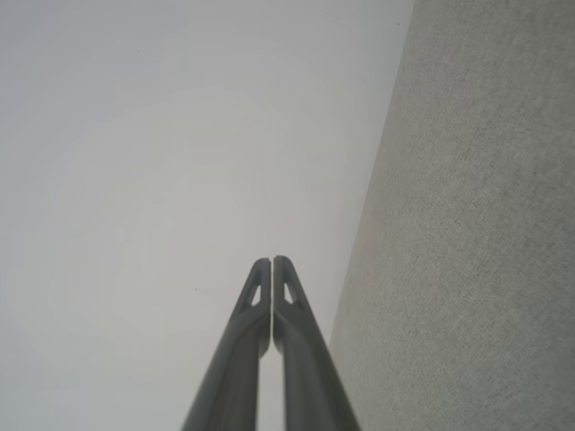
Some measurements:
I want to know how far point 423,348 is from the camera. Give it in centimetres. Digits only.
24.7

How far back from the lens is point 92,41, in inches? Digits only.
16.4

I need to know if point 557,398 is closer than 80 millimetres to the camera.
No.

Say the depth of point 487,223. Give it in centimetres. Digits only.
18.6

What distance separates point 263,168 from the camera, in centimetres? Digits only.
54.2

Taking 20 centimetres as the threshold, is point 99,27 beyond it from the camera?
Yes.

